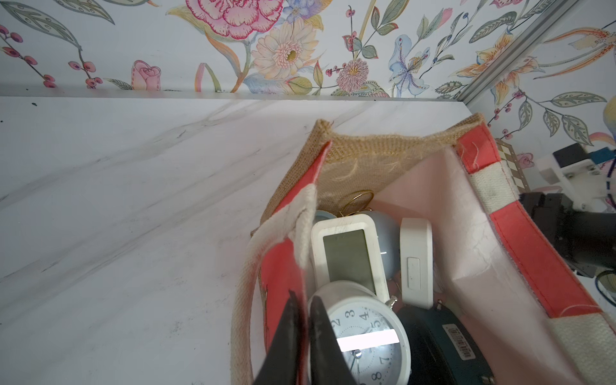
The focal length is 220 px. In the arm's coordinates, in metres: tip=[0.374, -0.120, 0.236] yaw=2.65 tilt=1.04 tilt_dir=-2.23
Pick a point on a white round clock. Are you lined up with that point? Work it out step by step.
White round clock: pixel (369, 329)
Where the gripper would land if it went straight down: (257, 322)
Offset right in the image ≈ 0.067 m
Offset up in the image ≈ -0.007 m
Image right, in the arm's axes = (cos(yaw), sin(yaw)) = (cos(2.65), sin(2.65)) = (-0.882, 0.472)
Image up, in the arm's axes = (-sin(yaw), cos(yaw)) = (-0.472, -0.882)
Move = offset right × image right + offset up × image up = 0.067 × (-0.882, 0.472) + (-0.007) × (-0.472, -0.882) = (-0.056, 0.038) m
New position = tip + move = (0.374, -0.120) + (-0.056, 0.038) = (0.318, -0.082) m
Distance to move = √((-0.056)² + 0.038²) = 0.068 m
Lined up (within 0.02 m)? 0.068 ≥ 0.02, so no
